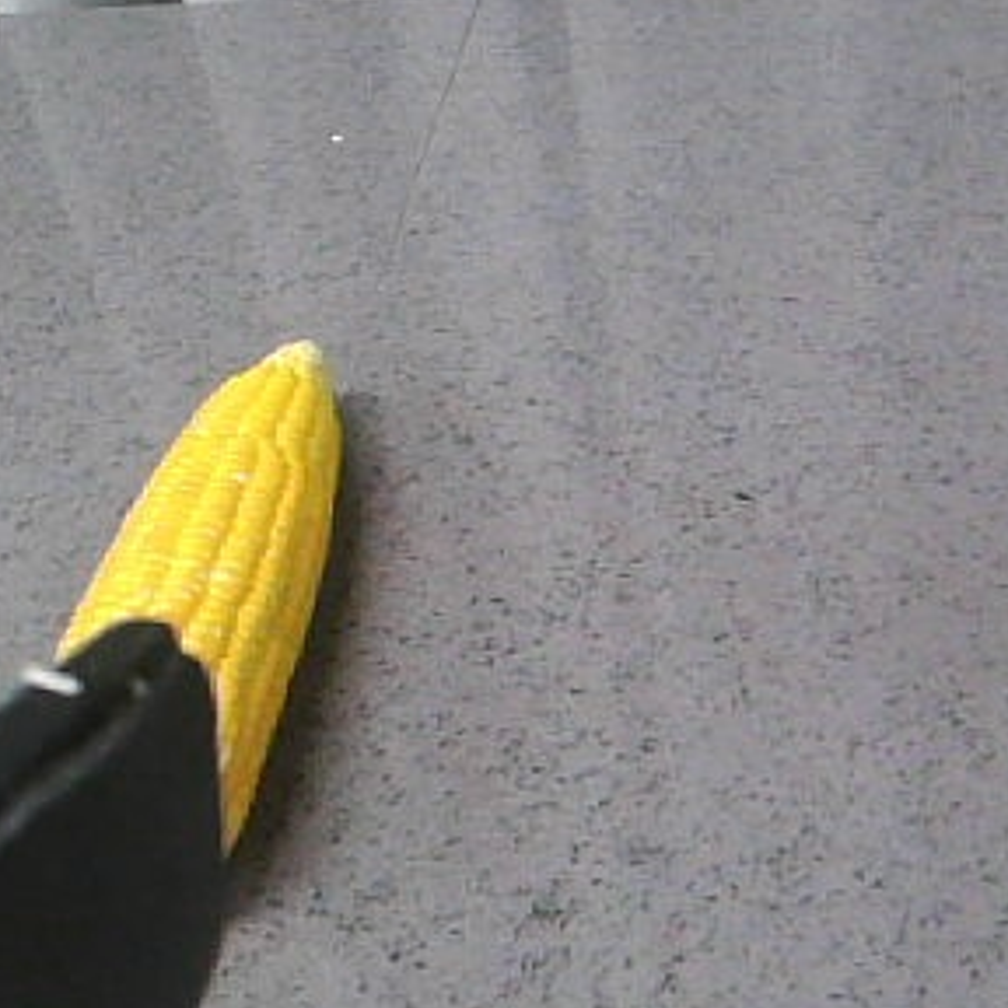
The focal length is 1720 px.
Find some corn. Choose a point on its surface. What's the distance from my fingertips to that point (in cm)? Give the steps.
Where the fingertips would meet: at (775, 730), depth ≈ 11.7 cm
Corn: at (236, 530), depth ≈ 39.8 cm
Forward = object depth - fingertip depth = 39.8 - 11.7 = 28.1 cm
Right of the fingertips ≈ -11.7 cm
Down from the fingertips ≈ 3.1 cm
Straight-line distance = sqrt(forward^2 + right^2 + down^2) = sqrt(28.1^2 + (-11.7)^2 + 3.1^2) = 30.6 cm
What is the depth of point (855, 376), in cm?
51.0
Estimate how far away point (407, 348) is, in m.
0.538
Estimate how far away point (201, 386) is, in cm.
52.6
